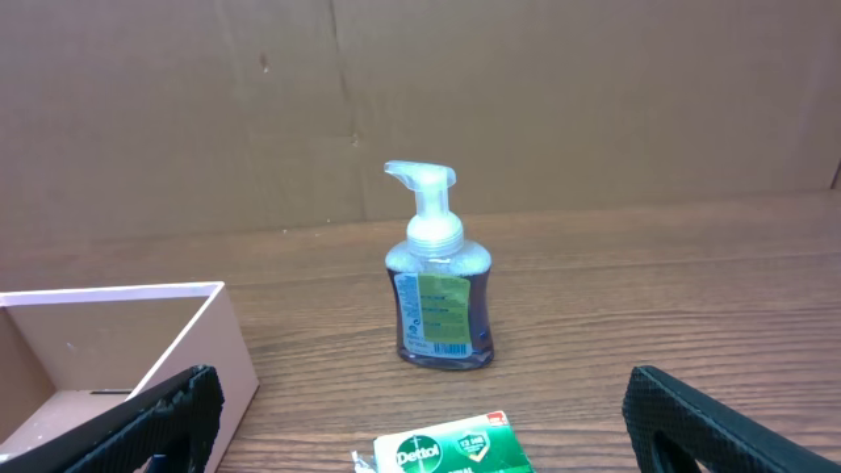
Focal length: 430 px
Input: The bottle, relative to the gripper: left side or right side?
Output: Right.
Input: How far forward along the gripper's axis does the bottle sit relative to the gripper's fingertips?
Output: 20.3 centimeters.
